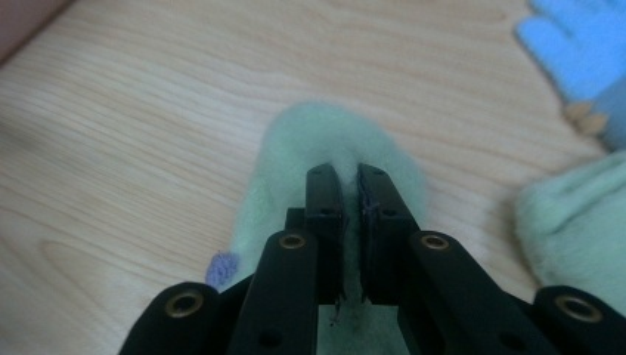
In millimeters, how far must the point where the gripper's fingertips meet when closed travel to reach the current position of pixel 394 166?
34

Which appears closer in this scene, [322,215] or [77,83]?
[322,215]

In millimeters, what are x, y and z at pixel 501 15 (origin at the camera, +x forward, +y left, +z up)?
(191, -113, 97)

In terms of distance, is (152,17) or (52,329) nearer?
(52,329)

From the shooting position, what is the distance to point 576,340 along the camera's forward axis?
0.159 ft

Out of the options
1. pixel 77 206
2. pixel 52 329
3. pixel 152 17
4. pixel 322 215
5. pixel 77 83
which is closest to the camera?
pixel 322 215

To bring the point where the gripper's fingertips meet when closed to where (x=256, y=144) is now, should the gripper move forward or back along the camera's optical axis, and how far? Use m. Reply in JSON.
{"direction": "forward", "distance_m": 0.049}

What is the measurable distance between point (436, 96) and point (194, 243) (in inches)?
5.51

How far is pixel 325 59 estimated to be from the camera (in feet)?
0.600

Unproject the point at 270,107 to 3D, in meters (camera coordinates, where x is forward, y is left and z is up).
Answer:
(0.171, 0.022, 0.037)

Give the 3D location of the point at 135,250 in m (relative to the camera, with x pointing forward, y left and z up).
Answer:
(0.142, 0.079, -0.033)

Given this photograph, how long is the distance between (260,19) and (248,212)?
0.425 feet

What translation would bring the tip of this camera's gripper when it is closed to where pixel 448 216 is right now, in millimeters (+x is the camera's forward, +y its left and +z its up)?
(29, -51, -11)

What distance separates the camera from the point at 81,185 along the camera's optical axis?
0.513 feet

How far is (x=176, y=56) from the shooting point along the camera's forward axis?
189mm

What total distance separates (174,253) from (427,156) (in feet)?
0.408

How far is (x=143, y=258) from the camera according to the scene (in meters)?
0.140

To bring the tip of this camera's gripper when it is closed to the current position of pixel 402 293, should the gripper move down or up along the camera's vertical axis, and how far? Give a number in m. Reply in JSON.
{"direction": "down", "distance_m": 0.020}

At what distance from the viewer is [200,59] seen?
187 mm

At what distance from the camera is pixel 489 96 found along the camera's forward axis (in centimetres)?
16.7

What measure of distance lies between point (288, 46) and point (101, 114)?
0.111 metres

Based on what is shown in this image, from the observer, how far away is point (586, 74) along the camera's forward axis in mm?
159

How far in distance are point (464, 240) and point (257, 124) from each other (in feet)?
0.367

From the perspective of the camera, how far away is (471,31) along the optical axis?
187 millimetres

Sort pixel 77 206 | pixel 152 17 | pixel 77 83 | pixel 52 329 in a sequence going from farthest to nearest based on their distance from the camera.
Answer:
pixel 152 17 → pixel 77 83 → pixel 77 206 → pixel 52 329

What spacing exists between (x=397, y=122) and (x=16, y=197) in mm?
191

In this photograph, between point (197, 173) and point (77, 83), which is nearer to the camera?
point (197, 173)
